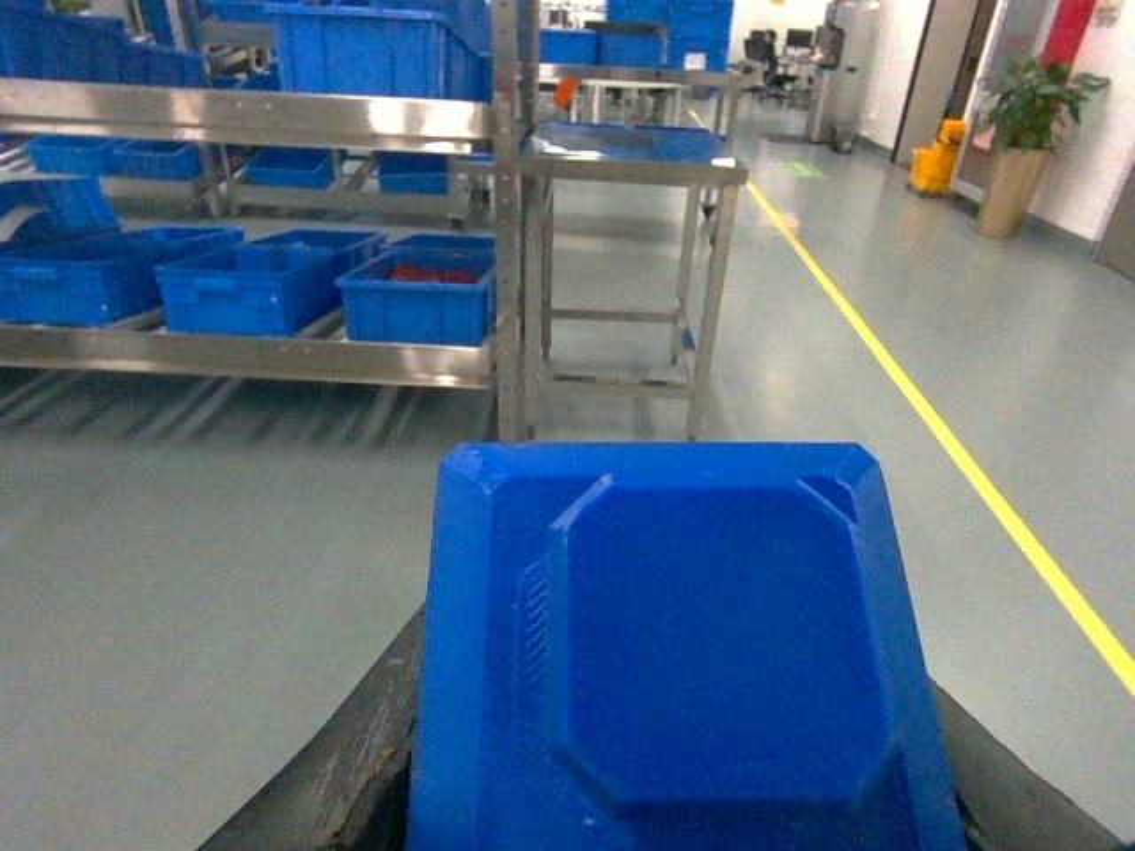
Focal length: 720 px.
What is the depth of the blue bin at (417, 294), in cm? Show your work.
Physical size ≈ 34.8 cm
Opposite edges: (342, 291), (489, 298)
Size in the image = √((489 − 342)² + (298 − 291)²) = 147 px
Distance = focal length × physical size / size in the image = 720 × 34.8 / 147 = 170.4 cm
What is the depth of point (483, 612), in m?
0.07
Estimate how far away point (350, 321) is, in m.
1.74
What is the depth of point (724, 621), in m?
0.06
